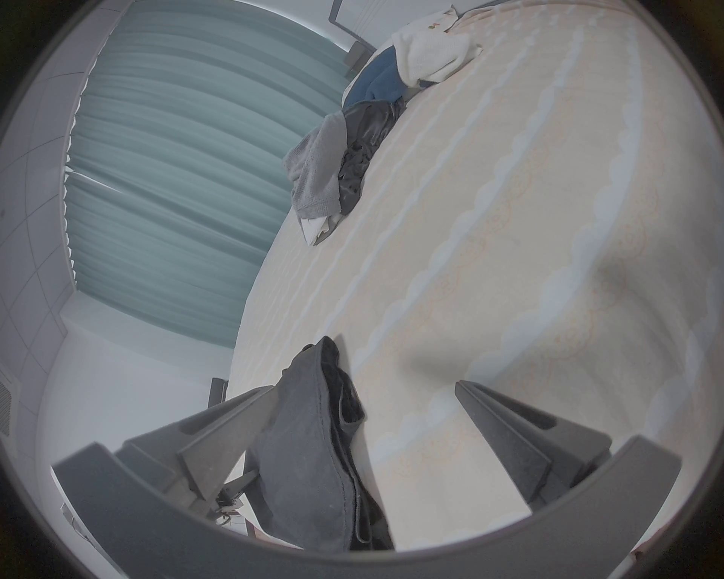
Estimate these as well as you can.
Identify whichever of the point at (392,336) and the point at (357,218) lies farther from the camera. the point at (357,218)
How far does the camera sit from the point at (241,264) in cm? 166.2cm
How long would a straight line from the point at (392,336) to the point at (217,162) be in cm? 172.1cm
The point at (483,152) vs the point at (334,207): is the first one nearer the camera? Answer yes or no. yes
The point at (217,162) is how far from the camera in cm? 106.9cm
Give me the range from the camera to the point at (316,384). Give it in cm. 16.3cm
